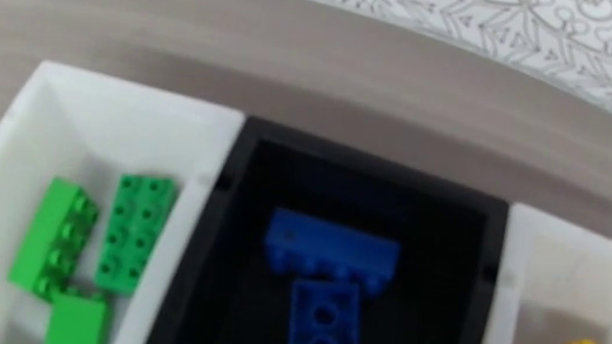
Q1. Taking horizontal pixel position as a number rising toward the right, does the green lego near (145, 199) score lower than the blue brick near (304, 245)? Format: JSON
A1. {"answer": "yes"}

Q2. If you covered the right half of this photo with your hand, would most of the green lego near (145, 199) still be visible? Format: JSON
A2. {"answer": "yes"}

